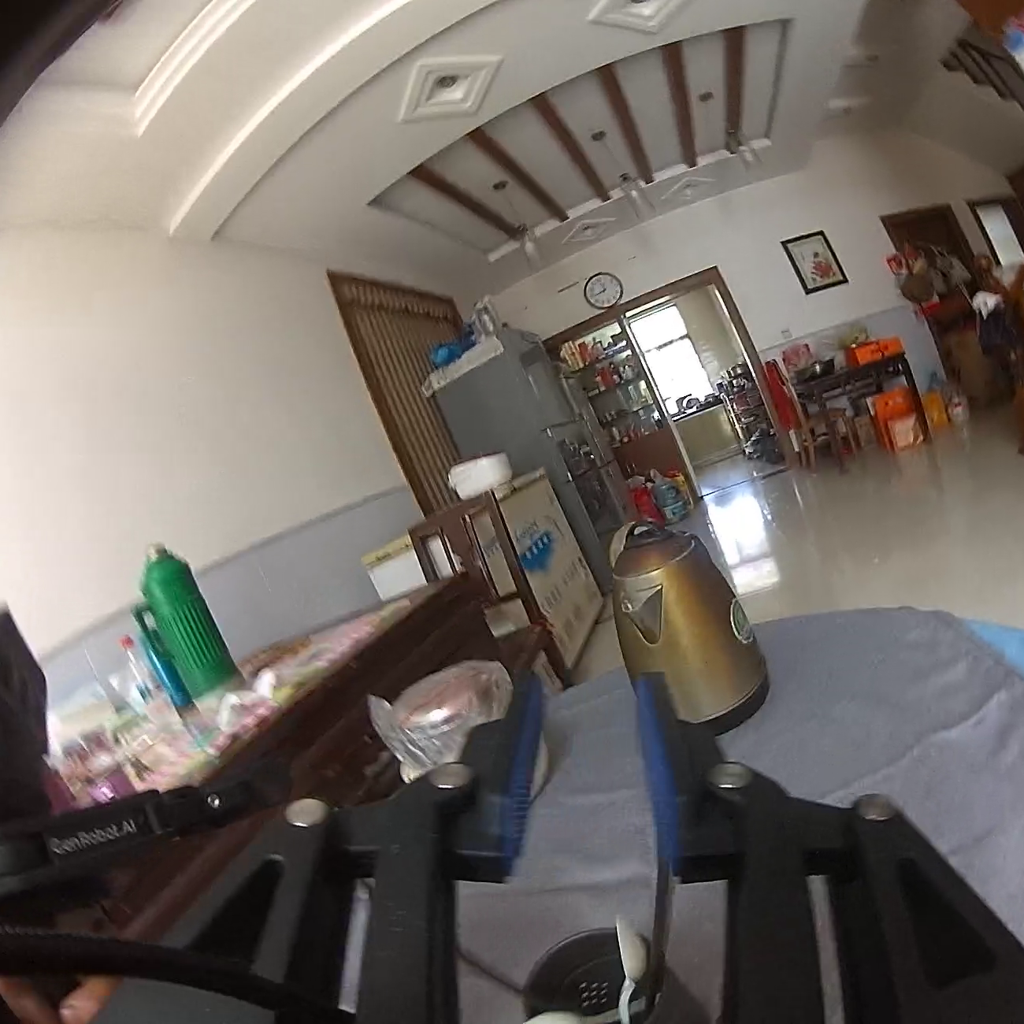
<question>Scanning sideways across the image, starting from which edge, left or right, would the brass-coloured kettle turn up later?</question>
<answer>left</answer>
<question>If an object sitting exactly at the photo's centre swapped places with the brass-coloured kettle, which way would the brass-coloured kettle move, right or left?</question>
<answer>left</answer>
